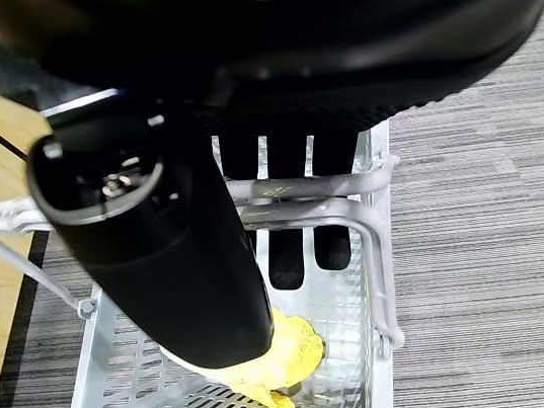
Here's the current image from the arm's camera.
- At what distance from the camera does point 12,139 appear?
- 66.5 cm
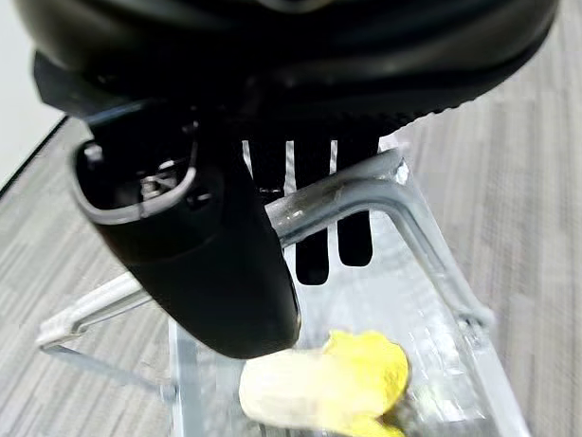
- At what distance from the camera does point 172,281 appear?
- 6.5 cm
